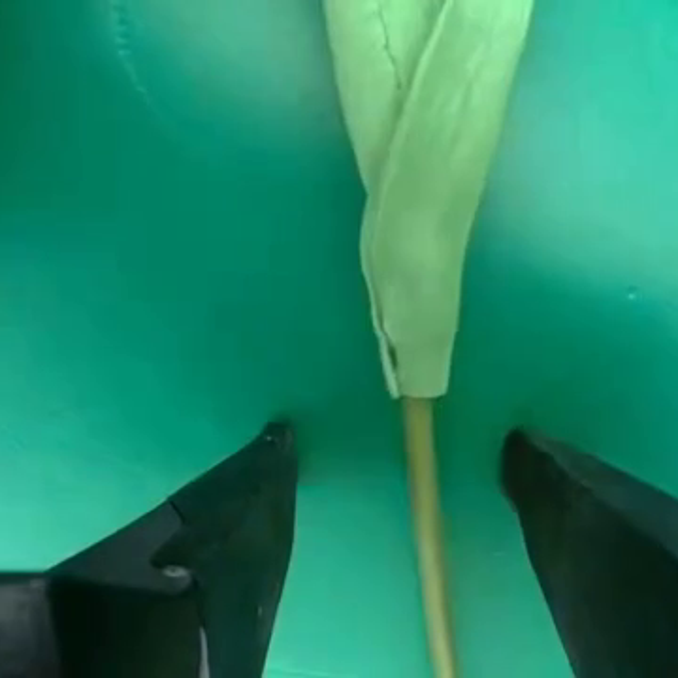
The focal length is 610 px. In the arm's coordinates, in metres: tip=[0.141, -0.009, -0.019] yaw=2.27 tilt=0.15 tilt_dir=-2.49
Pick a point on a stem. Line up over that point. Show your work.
Stem: pixel (426, 528)
Where the gripper would land: (390, 451)
Gap right in the picture ≈ 0.007 m
Gap up in the picture ≈ -0.014 m
Picture right, in the arm's axes = (cos(yaw), sin(yaw)) = (cos(2.27), sin(2.27)) = (-0.644, 0.765)
Picture up, in the arm's axes = (-sin(yaw), cos(yaw)) = (-0.765, -0.644)
Move = gap right * picture right + gap up * picture up = 0.007 * (-0.644, 0.765) + (-0.014) * (-0.765, -0.644) = (0.006, 0.014) m
New position = tip + move = (0.141, -0.009) + (0.006, 0.014) = (0.147, 0.005) m
Distance to move = sqrt(0.006^2 + 0.014^2) = 0.015 m
Lined up to begin with (within 0.02 m)? 0.015 < 0.02, so yes
